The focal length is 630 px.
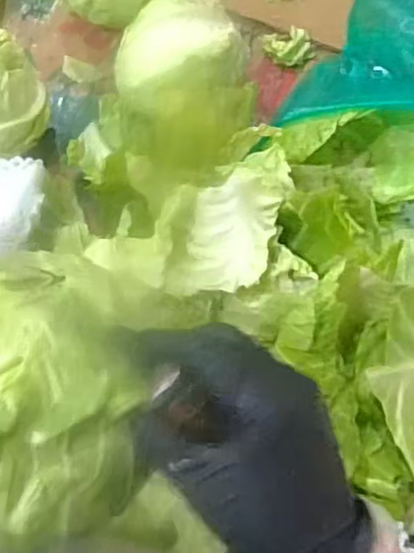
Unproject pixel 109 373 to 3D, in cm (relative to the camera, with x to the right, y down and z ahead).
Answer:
(-4.9, 4.7, 32.3)

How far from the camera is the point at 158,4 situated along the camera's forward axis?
23.32 inches

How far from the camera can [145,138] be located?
1.791 feet

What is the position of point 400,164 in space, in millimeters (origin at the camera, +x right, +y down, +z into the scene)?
(182, -108, 612)

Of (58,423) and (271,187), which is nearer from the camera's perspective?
(58,423)

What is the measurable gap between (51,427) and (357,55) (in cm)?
49.1

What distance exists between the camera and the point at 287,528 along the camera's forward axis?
0.30 metres

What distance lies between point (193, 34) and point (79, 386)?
0.39 m

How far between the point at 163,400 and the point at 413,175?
15.61 inches

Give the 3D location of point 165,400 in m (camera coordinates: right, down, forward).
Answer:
(-0.020, 0.056, 0.305)

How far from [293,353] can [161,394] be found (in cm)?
23.2

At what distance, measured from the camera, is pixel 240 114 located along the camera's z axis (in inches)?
22.03

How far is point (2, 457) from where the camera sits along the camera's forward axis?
319 mm

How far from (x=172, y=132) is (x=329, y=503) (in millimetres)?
340

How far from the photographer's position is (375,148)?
62.8 centimetres

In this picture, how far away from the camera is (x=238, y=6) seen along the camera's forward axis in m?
0.70

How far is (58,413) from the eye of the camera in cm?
31.2

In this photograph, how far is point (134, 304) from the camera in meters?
0.53

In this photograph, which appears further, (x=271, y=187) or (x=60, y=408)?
(x=271, y=187)

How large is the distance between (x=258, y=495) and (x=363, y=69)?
46.4cm
